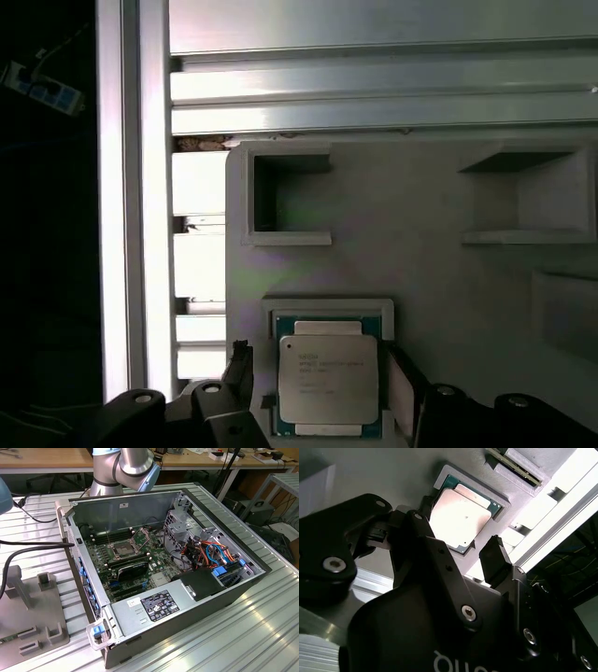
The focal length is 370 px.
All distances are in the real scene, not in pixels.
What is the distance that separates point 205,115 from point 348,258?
99mm

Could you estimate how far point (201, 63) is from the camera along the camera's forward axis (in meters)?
0.184

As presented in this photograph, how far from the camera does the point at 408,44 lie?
17.8cm

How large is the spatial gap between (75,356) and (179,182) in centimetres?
106.8

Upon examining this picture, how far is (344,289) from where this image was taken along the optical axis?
0.172 m

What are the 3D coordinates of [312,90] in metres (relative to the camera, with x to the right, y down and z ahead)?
(0.008, -0.069, 0.180)

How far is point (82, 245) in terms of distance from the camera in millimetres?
1011

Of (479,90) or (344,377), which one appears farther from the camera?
(479,90)

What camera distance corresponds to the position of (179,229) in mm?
185

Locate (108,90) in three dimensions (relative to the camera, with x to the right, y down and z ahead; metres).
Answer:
(-0.094, -0.070, 0.183)

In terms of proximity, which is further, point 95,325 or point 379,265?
point 95,325

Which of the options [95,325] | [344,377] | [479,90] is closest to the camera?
[344,377]

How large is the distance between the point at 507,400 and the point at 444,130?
0.123m

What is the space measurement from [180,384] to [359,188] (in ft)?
0.425

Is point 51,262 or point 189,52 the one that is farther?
point 51,262

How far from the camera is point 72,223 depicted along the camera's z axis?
3.320ft

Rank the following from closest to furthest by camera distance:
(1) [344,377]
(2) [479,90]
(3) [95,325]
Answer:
(1) [344,377] < (2) [479,90] < (3) [95,325]

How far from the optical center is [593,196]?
0.423 feet

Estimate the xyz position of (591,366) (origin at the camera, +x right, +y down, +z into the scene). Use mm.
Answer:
(134, 62, 167)

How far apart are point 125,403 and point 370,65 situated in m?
0.171

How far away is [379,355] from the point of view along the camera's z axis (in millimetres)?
157

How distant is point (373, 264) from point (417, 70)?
9.7 cm

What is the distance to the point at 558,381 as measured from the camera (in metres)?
0.167
